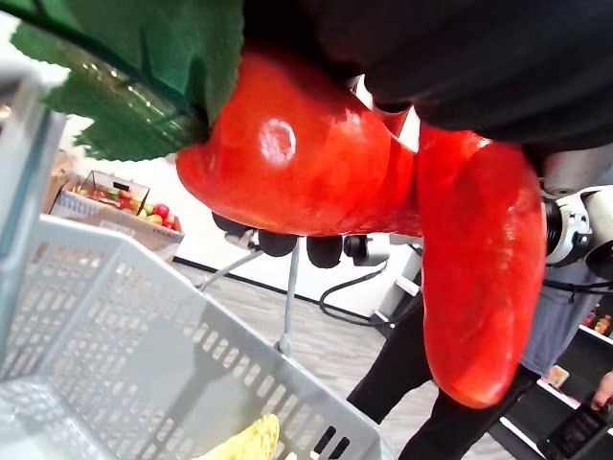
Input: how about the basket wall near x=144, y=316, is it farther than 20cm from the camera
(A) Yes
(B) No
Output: A
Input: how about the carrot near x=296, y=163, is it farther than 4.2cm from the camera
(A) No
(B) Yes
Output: B
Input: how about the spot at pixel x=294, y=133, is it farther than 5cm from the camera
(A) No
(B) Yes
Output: B
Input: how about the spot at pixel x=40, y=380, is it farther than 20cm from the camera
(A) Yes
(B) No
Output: A
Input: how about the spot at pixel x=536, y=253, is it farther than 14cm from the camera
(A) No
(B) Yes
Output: A
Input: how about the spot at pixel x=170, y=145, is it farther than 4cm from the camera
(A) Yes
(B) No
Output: A
